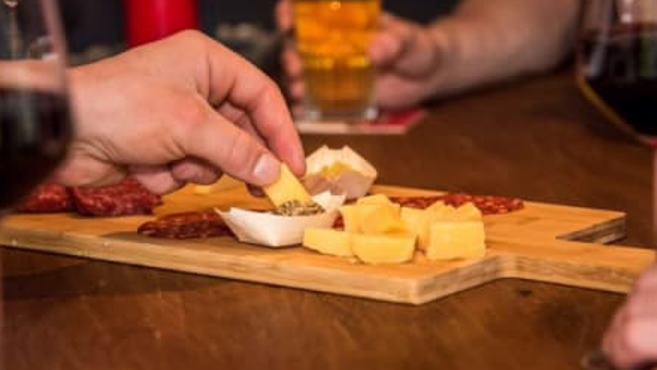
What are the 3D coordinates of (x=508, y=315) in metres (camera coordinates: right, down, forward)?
(0.15, 0.11, 1.36)

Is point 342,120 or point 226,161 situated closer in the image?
point 226,161

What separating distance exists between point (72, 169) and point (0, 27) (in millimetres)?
563

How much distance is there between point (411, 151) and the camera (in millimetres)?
2188

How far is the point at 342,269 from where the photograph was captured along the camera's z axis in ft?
4.71

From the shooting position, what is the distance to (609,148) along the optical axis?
2149 mm

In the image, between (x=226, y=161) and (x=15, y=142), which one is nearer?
(x=15, y=142)

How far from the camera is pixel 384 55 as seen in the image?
248 centimetres

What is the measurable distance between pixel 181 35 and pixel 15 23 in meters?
0.64

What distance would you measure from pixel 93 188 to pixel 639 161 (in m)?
0.75

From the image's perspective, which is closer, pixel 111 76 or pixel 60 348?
pixel 60 348

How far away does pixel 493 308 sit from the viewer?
1385 millimetres

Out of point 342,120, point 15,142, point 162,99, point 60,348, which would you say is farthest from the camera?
point 342,120

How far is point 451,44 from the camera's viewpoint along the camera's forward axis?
2680 mm

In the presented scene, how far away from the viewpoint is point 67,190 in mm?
1735

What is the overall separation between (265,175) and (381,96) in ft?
3.30

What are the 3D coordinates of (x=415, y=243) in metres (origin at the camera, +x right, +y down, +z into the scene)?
(0.08, 0.05, 1.51)

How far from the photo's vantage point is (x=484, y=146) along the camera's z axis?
86.7 inches

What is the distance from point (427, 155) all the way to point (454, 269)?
0.73m

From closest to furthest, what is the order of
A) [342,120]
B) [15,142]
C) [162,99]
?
[15,142], [162,99], [342,120]

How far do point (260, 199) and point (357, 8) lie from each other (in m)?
0.64

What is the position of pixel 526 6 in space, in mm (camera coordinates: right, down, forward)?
(351, -317, 2866)

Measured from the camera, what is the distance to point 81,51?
130 inches
